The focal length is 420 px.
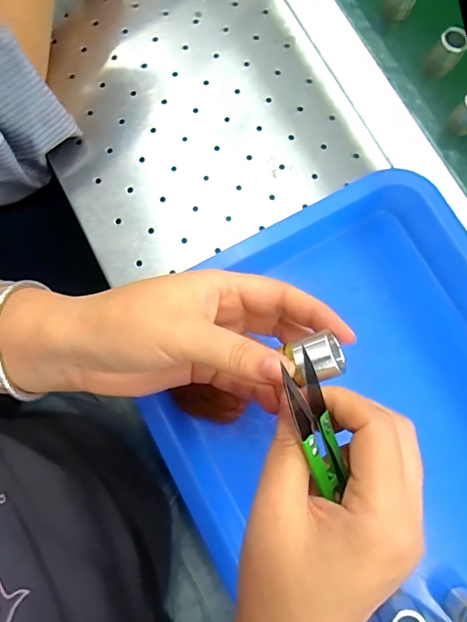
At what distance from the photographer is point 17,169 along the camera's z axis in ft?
1.068

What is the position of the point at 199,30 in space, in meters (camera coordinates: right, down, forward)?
(-0.029, -0.243, 0.360)

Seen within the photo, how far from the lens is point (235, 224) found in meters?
0.338

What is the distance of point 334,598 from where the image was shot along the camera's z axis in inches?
6.00

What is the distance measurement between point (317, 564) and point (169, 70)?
0.368 meters

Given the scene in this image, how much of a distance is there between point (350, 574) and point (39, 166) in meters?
0.352

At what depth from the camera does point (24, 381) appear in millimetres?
224

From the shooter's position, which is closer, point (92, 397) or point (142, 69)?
point (142, 69)

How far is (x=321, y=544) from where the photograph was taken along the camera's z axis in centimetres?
15.9

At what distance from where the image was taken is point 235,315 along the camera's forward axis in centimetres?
22.7

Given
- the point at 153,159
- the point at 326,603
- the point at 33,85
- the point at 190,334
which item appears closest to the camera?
the point at 326,603

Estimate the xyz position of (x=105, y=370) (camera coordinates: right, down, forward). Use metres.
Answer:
(-0.063, 0.029, 0.208)

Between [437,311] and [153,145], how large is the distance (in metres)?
0.264

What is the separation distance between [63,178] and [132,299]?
0.723ft

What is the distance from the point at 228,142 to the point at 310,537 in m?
0.295

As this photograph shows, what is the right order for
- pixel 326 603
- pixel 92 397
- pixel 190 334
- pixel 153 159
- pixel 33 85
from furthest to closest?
1. pixel 92 397
2. pixel 153 159
3. pixel 33 85
4. pixel 190 334
5. pixel 326 603

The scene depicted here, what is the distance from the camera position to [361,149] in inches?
13.52

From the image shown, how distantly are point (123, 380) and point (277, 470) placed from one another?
0.294 ft

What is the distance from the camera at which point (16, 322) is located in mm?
212

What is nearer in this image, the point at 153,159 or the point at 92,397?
the point at 153,159

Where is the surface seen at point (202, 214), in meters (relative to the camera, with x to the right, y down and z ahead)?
(-0.025, -0.078, 0.337)

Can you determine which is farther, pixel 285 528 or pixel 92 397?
pixel 92 397

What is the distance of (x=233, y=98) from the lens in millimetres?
350
